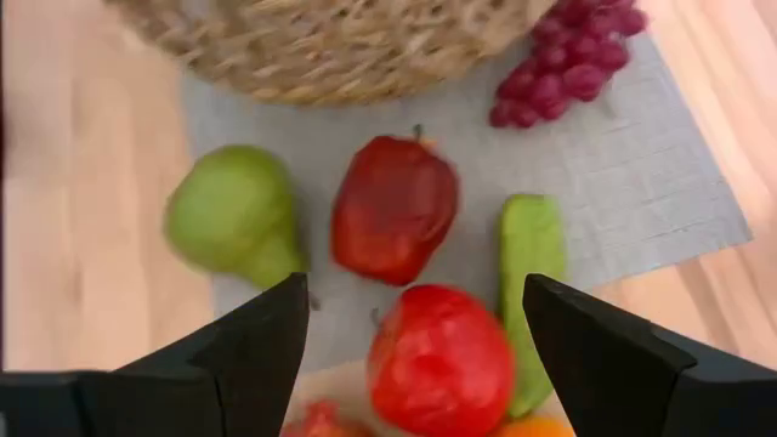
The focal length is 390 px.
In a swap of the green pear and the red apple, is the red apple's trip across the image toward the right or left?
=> Left
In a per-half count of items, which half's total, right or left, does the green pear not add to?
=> Right
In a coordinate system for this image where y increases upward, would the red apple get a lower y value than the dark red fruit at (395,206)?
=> Yes
